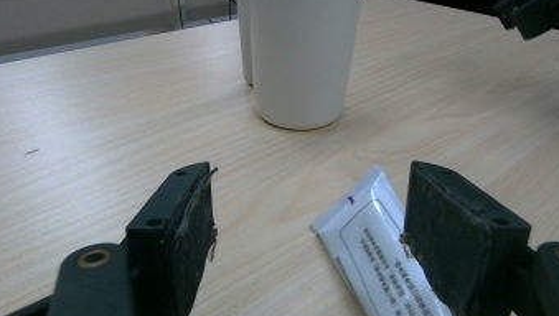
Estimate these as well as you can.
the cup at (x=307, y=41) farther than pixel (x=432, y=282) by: 0.126 m
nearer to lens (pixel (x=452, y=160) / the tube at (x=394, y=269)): the tube at (x=394, y=269)
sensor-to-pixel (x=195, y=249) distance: 0.084 m
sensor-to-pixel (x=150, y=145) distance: 0.238 m
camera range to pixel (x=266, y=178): 0.211 m
